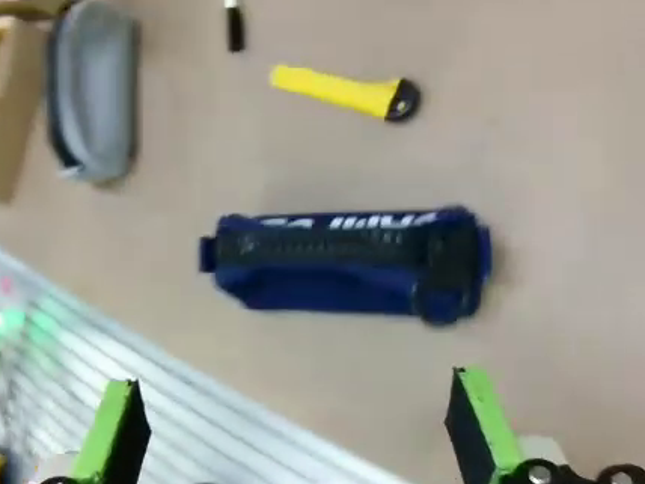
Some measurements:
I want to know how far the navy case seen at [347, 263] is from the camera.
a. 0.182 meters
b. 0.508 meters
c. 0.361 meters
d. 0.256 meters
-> c.
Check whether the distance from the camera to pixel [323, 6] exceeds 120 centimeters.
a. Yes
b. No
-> b.
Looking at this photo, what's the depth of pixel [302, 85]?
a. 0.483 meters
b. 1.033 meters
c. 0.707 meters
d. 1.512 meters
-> a.
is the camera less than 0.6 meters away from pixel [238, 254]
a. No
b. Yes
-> b.
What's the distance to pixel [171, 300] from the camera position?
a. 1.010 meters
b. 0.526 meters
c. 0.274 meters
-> b.
